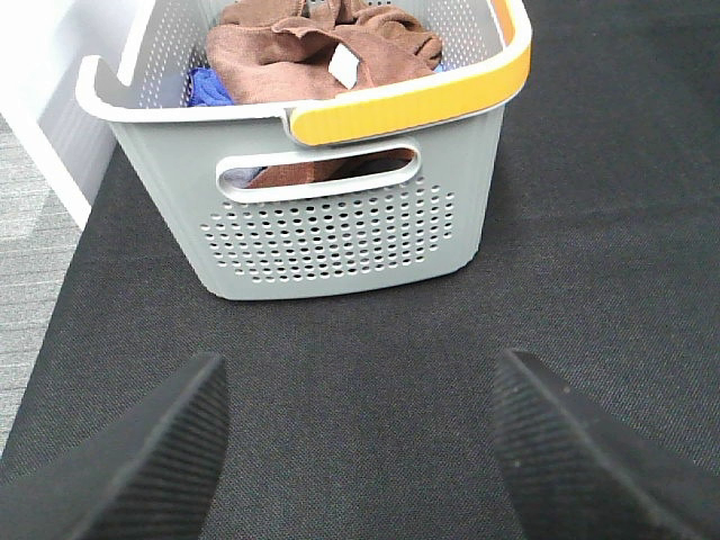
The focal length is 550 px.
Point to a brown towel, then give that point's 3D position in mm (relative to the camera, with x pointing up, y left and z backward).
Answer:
[316,51], at (178, 38, -512)

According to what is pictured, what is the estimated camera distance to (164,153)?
31.8cm

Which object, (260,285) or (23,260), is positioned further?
(23,260)

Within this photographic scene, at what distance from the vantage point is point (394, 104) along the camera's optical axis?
0.957 ft

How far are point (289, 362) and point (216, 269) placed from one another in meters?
0.086

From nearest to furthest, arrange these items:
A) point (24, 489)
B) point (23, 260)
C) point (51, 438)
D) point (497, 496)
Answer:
1. point (24, 489)
2. point (497, 496)
3. point (51, 438)
4. point (23, 260)

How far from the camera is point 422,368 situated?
39.4cm

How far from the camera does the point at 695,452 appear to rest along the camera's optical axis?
344mm

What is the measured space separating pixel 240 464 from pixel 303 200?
0.175m

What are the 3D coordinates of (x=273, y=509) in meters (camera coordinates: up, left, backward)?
(-0.161, 0.051, -0.341)

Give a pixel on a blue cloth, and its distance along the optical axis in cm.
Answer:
(206, 88), 50.5 cm

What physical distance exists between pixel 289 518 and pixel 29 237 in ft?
4.468

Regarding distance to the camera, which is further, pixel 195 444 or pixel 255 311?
pixel 255 311

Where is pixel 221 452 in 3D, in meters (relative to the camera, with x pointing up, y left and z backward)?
(-0.043, 0.028, -0.115)

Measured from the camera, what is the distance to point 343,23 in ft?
1.962

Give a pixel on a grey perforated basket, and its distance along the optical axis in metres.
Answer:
(336, 225), 0.370 metres

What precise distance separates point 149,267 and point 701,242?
17.77 inches

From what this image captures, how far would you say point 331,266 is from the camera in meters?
0.404

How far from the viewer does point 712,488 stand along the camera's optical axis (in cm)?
7.0

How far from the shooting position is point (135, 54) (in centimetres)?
41.1
